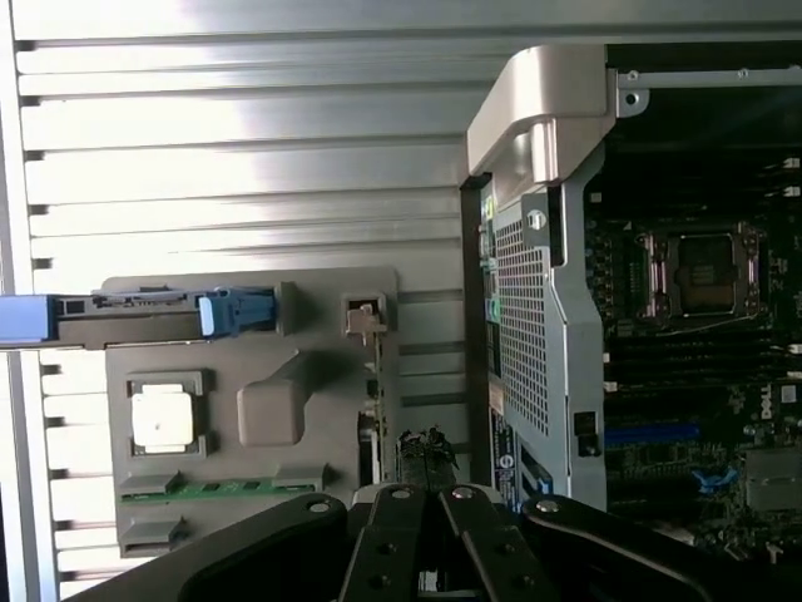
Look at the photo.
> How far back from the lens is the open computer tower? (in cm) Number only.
36.4
